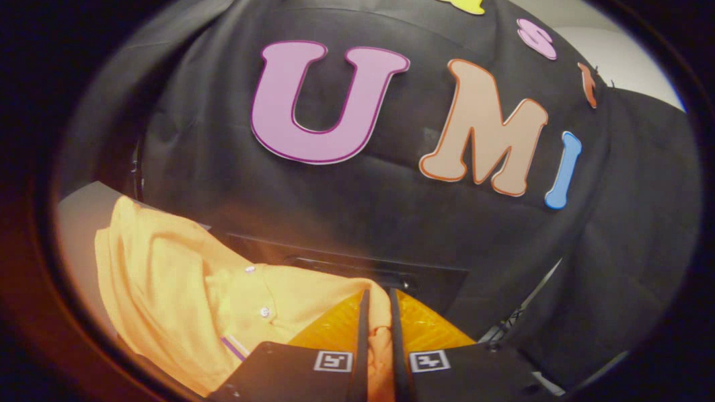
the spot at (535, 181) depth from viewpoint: 43.0cm.
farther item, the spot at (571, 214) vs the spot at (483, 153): The spot at (571, 214).
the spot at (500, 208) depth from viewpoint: 45.1cm.
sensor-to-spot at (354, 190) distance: 42.6cm.
